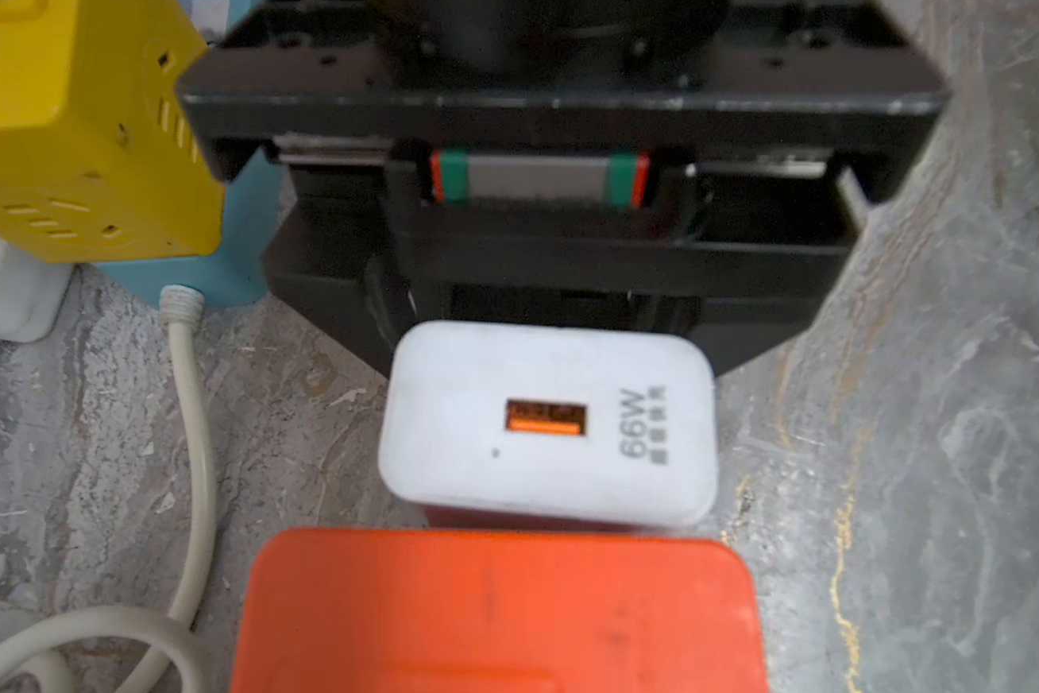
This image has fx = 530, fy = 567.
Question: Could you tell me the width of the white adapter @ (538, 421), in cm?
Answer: 2.5

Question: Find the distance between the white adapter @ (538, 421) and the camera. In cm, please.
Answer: 7.5

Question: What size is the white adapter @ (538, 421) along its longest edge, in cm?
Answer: 4.7

